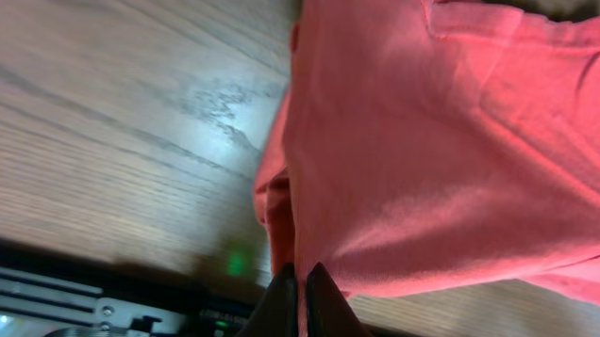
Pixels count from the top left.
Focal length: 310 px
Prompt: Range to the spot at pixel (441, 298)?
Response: 29.2 cm

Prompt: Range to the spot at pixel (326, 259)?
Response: 19.3 cm

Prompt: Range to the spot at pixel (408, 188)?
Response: 19.2 cm

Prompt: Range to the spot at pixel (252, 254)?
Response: 26.0 cm

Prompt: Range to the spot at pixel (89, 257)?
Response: 25.6 cm

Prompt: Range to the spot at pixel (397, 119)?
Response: 18.1 cm

